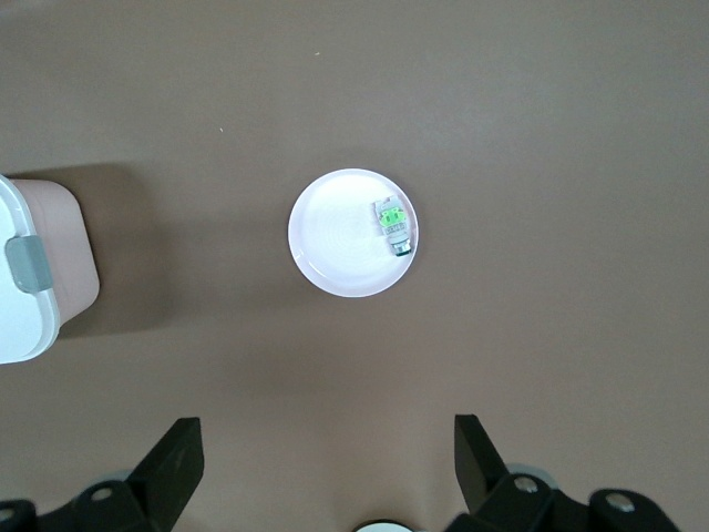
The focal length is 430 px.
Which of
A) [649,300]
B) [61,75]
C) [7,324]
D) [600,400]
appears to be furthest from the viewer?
[600,400]

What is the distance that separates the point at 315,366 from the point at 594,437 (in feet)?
1.531

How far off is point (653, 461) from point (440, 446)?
350 millimetres

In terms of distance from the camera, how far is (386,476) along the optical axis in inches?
28.24

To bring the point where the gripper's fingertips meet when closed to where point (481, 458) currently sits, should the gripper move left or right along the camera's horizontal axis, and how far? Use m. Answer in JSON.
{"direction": "right", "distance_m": 0.045}

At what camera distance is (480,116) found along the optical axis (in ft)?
1.906

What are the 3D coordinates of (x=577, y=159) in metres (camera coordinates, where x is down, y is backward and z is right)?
(-0.151, -0.589, 0.306)

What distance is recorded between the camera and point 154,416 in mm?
705

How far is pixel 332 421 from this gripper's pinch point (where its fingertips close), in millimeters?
566

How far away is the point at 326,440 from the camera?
2.313ft

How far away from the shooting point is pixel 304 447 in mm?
709

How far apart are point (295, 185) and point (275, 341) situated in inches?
9.53

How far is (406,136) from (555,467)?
0.585m

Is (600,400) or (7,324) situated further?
(600,400)

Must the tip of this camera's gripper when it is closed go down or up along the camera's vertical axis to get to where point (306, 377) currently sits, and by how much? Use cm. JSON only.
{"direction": "down", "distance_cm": 11.4}

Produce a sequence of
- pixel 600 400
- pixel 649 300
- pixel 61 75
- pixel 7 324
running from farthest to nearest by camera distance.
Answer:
1. pixel 600 400
2. pixel 649 300
3. pixel 61 75
4. pixel 7 324

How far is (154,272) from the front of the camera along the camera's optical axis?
0.647 m

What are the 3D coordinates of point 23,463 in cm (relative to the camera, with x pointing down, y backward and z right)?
(33.9, -73.5, -57.5)

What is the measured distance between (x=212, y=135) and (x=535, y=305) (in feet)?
1.739

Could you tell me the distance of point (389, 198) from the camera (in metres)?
0.597

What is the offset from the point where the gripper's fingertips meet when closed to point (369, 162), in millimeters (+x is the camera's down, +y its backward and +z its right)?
(-207, -436, 28)

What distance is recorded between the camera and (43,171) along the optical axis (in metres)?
0.616

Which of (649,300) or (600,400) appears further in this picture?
(600,400)

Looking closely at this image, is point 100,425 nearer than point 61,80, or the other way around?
point 61,80

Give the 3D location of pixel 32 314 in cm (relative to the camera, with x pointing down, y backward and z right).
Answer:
(5.5, -49.9, -38.1)

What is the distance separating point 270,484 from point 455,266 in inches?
19.07

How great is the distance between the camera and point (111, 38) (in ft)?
1.875
